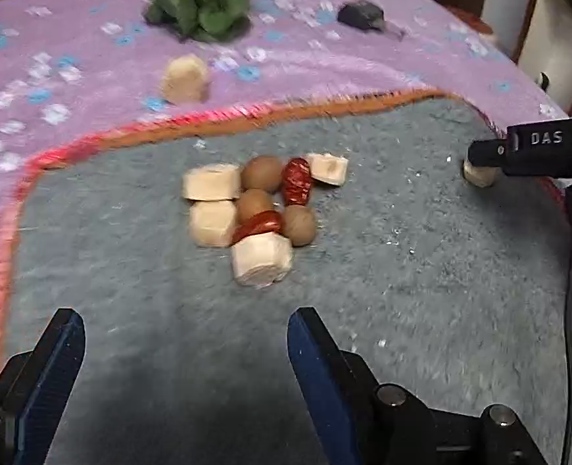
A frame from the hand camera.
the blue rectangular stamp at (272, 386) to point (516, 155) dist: not in this picture
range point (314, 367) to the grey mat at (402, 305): 12.6 centimetres
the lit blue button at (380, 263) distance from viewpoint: no lit blue button in this image
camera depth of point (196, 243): 21.8 centimetres
